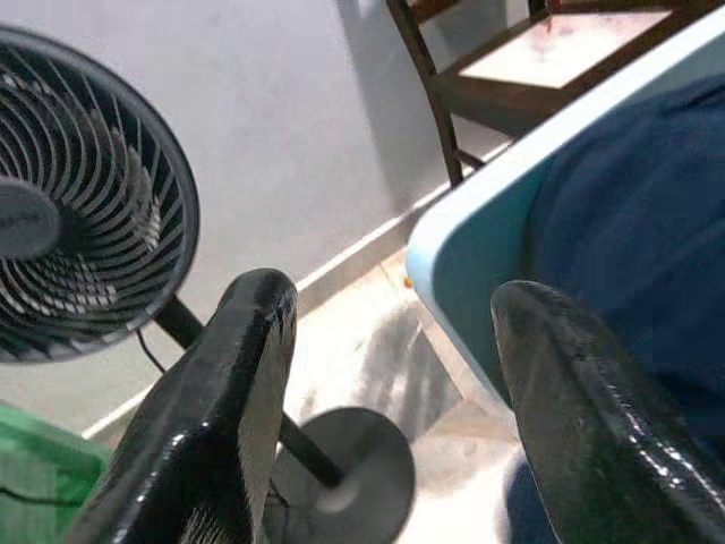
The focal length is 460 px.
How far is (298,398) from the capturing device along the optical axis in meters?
0.98

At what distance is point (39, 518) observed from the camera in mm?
517

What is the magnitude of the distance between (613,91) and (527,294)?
0.733ft

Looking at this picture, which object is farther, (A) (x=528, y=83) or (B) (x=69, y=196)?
(A) (x=528, y=83)

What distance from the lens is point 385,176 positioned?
108.4cm

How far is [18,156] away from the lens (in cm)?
31.6

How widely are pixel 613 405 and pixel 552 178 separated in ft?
0.65

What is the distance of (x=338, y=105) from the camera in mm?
954

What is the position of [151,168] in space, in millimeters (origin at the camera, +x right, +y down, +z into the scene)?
(-164, -78, 348)

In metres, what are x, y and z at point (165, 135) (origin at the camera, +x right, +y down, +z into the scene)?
(-0.152, -0.102, 0.347)

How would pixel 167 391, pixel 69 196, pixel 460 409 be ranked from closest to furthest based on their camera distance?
pixel 167 391 < pixel 69 196 < pixel 460 409

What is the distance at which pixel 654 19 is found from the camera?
73.9 cm

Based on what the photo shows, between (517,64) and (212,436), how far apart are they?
2.978 feet

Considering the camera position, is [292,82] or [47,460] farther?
[292,82]

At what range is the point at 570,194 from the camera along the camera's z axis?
0.713ft

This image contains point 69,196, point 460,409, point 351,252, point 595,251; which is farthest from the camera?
point 351,252

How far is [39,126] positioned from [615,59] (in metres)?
0.74

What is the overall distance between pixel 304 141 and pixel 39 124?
2.185ft

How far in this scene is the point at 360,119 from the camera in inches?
38.96

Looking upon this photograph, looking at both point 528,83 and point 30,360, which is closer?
point 30,360

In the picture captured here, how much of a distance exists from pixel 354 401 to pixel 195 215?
0.64m

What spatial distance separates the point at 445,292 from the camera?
0.24 metres

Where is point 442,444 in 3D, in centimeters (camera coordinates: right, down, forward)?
(13.5, 31.0, 81.3)
